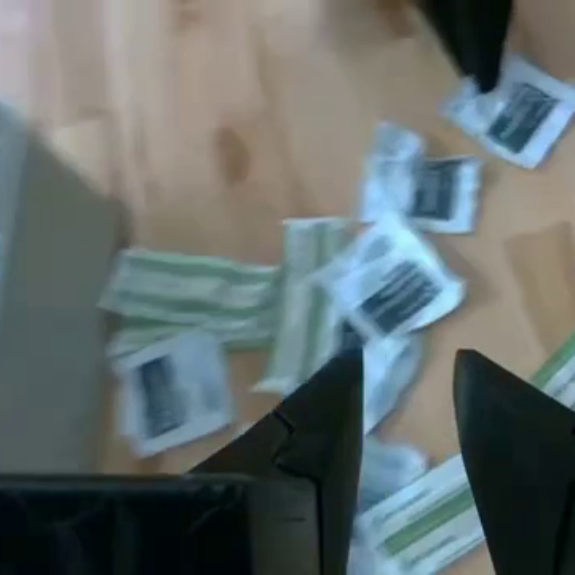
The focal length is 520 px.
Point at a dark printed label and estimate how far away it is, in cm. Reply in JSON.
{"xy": [531, 104], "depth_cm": 25.4}
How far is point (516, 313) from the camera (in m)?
0.230
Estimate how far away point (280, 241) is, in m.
0.260
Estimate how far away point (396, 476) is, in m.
0.217
